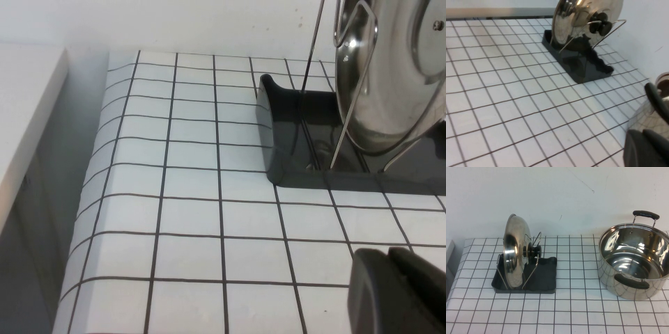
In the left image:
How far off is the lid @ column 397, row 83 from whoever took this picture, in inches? Approximately 13.8 in.
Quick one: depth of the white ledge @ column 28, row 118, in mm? 433 mm from the camera.
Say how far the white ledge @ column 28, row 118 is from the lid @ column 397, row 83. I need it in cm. approx 35.3 cm
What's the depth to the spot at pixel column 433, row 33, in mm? Close to 312 mm.
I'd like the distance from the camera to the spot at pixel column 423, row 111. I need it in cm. Roughly 32.4 cm from the viewpoint.
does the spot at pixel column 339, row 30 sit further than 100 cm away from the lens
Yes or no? no
